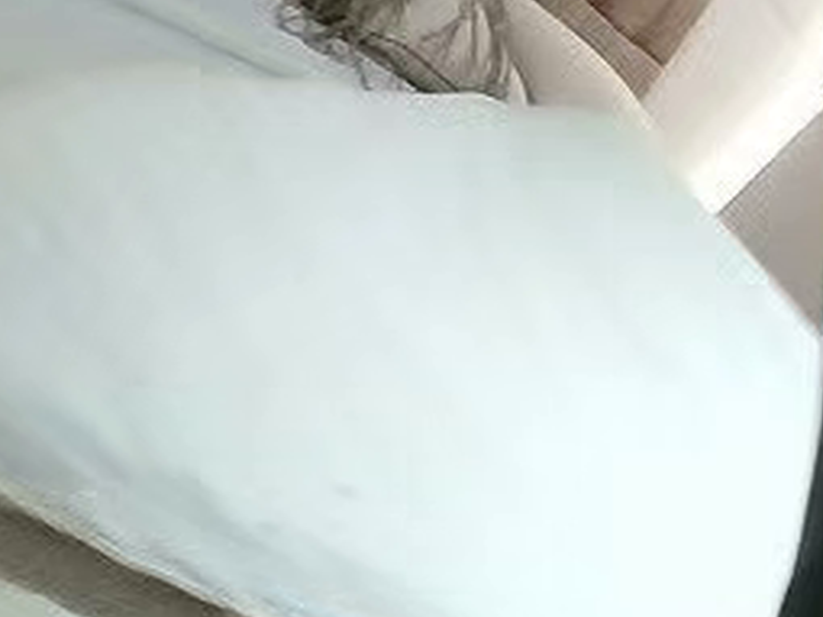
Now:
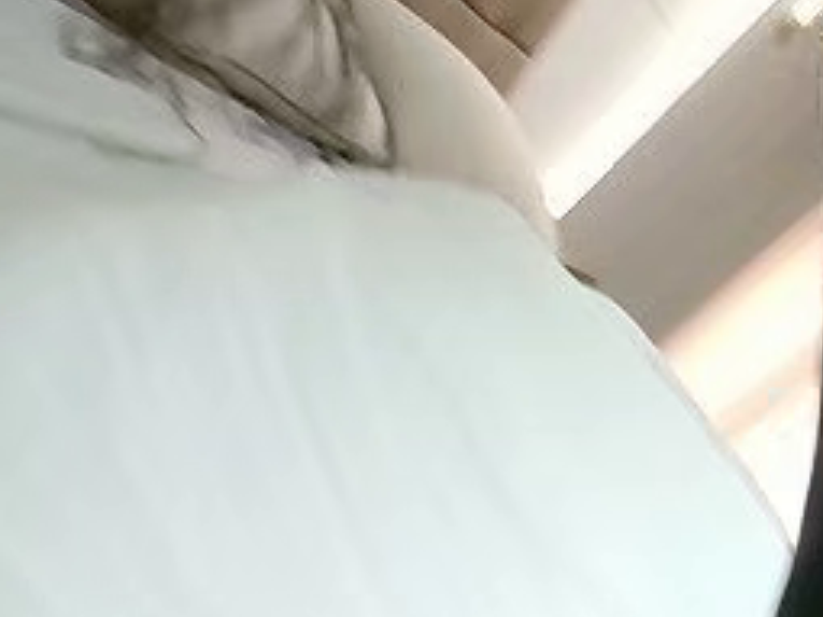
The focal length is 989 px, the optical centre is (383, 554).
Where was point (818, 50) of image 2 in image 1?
out of view
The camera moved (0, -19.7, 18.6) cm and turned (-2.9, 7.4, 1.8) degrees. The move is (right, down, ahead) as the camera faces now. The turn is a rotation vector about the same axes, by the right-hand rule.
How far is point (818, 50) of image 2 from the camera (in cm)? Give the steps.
Same point in image 1: out of view, so can't triangulate
Depth ≈ 251.1 cm
